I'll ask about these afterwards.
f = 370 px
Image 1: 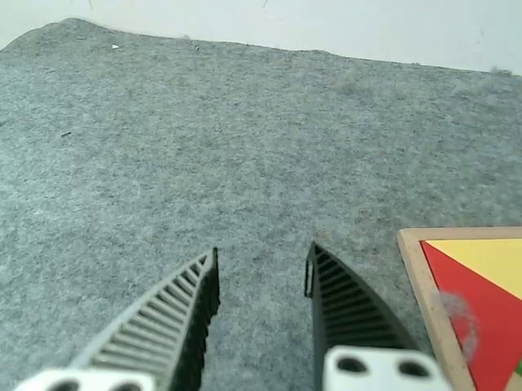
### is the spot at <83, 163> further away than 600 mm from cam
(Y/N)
N

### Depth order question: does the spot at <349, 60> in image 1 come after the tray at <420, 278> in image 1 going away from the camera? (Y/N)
Y

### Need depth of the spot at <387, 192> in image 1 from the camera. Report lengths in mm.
271 mm

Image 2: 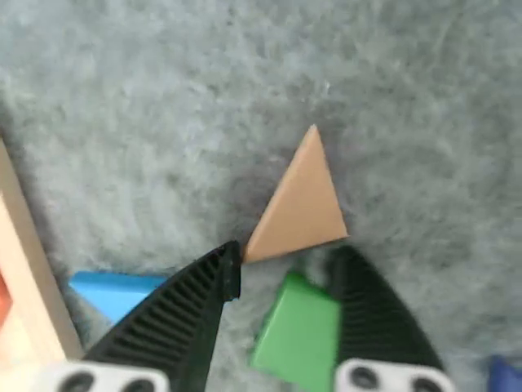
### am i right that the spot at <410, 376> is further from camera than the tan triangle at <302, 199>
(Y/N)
N

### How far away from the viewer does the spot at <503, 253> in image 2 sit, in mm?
111 mm

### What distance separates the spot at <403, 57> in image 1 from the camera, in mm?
414 mm

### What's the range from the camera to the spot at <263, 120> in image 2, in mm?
106 mm

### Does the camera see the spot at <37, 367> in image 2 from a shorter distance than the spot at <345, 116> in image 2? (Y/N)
N

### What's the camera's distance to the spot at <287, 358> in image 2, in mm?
117 mm

